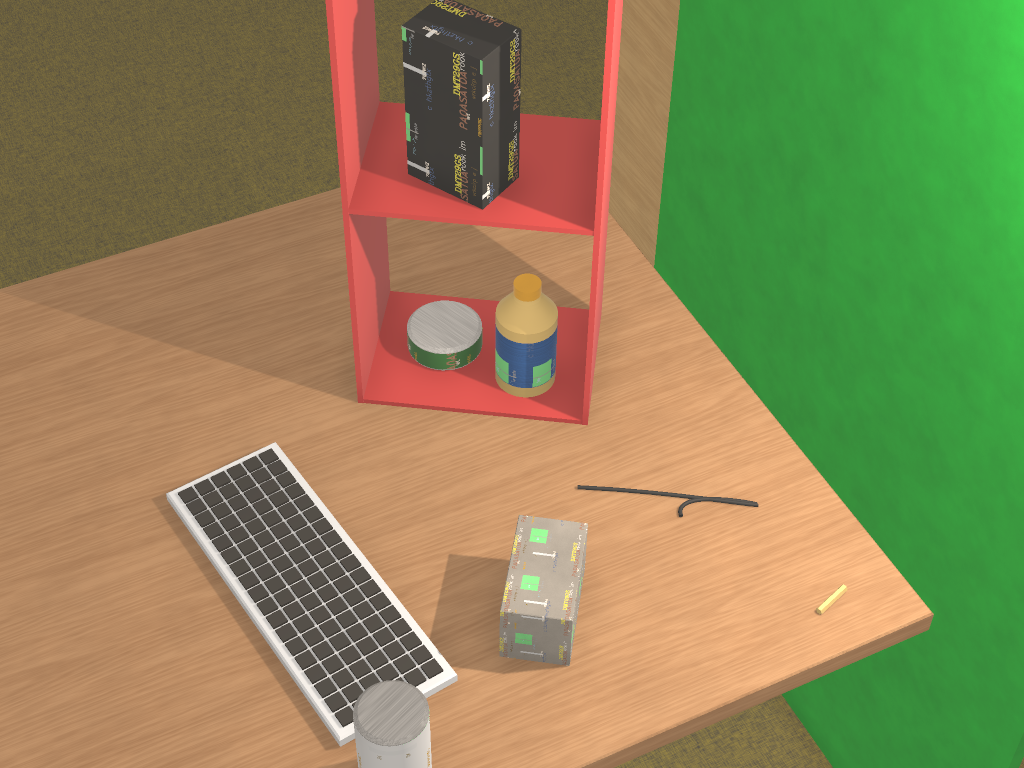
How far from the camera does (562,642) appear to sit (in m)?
1.610

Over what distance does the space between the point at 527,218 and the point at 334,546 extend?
38.5 centimetres

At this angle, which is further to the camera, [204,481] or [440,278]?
[440,278]

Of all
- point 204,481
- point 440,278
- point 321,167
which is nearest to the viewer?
point 204,481

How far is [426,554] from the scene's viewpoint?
1.729m

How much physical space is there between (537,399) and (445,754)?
1.493ft

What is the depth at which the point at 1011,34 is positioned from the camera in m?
1.614

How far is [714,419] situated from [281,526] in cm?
49.0

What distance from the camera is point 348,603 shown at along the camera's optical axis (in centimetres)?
166.7

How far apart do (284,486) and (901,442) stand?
29.93 inches

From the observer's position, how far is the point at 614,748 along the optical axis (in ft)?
5.168

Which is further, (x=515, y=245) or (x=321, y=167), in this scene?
(x=321, y=167)

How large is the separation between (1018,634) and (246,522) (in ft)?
2.921

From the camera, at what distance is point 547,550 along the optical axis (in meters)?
1.639

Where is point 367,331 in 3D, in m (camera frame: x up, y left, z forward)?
(0.058, 0.159, 1.854)

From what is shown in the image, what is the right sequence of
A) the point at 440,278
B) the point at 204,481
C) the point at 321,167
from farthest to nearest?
the point at 321,167
the point at 440,278
the point at 204,481

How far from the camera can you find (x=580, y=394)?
6.161 ft

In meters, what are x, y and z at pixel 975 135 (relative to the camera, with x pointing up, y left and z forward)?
(0.252, -0.471, 1.715)

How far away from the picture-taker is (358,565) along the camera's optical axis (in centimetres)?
169.7

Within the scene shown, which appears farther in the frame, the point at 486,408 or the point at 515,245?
the point at 515,245

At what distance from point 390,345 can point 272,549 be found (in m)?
0.321

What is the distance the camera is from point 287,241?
6.747ft

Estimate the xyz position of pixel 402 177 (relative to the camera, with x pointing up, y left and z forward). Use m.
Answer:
(0.208, 0.111, 1.704)
